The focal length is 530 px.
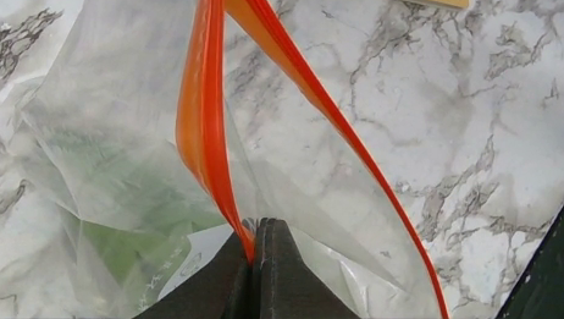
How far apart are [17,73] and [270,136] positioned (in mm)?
174

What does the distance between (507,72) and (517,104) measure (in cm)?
3.0

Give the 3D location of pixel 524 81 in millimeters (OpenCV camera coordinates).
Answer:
(212, -68, 460)

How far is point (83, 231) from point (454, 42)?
333 mm

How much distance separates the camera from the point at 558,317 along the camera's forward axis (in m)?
0.394

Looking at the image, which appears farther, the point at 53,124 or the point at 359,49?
the point at 359,49

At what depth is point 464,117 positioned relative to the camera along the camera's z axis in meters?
0.431

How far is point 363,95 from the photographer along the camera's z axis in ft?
1.354

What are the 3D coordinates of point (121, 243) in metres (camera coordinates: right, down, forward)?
(-0.099, 0.052, 0.326)

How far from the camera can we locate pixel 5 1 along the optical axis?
0.362 m

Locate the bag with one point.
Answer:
(92, 109)

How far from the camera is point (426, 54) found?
0.442 metres

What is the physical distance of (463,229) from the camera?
39.8cm

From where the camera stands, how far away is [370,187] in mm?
388

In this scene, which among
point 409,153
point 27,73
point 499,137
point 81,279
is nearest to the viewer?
point 81,279

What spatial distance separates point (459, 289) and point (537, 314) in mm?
66

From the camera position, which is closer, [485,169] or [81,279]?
[81,279]

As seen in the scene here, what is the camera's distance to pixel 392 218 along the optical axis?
0.383 meters
